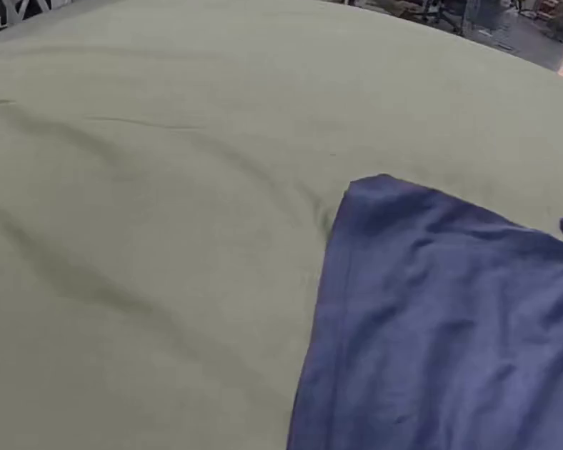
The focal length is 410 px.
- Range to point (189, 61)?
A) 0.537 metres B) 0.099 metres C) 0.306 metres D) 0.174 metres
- A
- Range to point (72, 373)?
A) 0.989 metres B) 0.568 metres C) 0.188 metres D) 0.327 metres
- C
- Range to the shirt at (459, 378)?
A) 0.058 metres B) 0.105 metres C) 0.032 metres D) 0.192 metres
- D
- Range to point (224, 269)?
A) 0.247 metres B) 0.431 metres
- A
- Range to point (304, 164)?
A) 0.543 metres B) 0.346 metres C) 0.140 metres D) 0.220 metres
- B
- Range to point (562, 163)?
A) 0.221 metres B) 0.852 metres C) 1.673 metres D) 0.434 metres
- D
